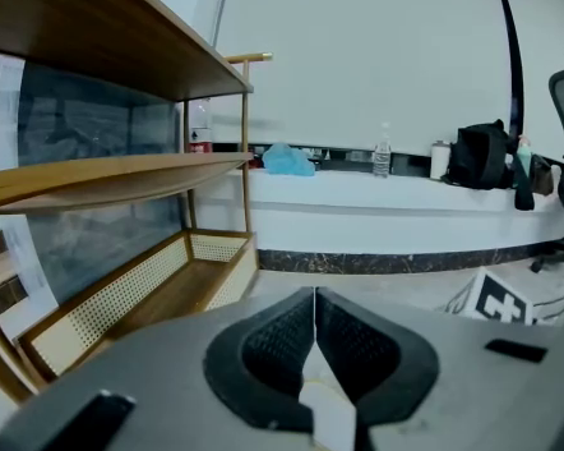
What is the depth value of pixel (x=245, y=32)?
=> About 60.7 centimetres
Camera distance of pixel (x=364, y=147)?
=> About 73.3 centimetres
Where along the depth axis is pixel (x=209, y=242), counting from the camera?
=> About 74.3 centimetres
